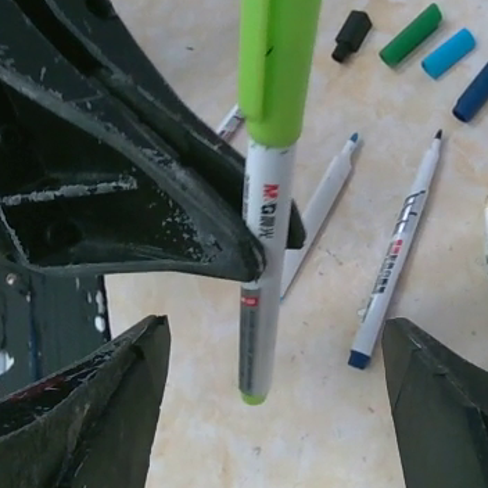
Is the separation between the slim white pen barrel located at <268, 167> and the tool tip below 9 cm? yes
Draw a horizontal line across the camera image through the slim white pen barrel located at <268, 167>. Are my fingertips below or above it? below
